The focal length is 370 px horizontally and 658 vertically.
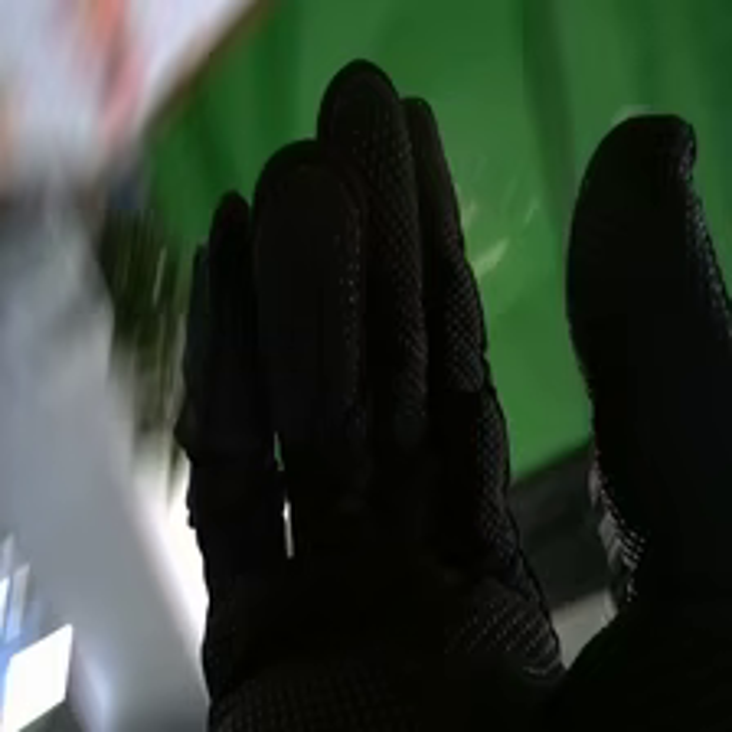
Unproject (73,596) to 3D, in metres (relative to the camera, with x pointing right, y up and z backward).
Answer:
(-2.357, -1.044, -2.911)

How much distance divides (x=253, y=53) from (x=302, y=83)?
0.569 ft

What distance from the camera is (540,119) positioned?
1.18 metres

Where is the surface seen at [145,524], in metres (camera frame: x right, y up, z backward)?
(-1.720, -0.696, -2.812)

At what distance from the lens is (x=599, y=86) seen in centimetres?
115.0

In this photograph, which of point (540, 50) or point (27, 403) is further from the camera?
point (27, 403)

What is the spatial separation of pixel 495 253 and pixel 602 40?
46.8cm

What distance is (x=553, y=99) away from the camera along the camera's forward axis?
3.834ft

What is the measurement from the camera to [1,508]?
277.0 cm

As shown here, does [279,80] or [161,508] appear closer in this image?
[279,80]

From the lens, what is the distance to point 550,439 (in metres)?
1.38

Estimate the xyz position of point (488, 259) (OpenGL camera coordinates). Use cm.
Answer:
(41.2, 20.2, -127.8)

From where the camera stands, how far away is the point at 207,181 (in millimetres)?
1368

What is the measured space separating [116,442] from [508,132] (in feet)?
9.41

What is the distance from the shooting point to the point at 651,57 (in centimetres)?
106.9

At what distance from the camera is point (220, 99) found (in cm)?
130.4

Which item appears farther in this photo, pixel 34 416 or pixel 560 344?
pixel 34 416

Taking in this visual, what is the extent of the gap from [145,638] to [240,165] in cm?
268.7

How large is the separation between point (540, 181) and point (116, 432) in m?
2.91

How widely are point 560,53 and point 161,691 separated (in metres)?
3.67

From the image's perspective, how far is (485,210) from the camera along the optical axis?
124.7cm
